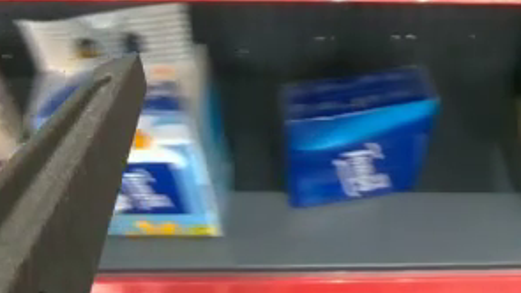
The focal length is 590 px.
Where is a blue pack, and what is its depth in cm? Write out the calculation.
Location: (357, 119)
Opposite edges: (286, 147), (431, 126)
Size in pixels = sqrt((431 - 286)^2 + (147 - 126)^2) = 147 px
Physical size ≈ 14.6 cm
Distance = focal length * physical size / size in pixels = 590 * 14.6 / 147 = 58.6 cm
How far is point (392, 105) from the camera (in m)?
0.555
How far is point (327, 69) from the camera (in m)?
0.774
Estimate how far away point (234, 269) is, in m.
0.606
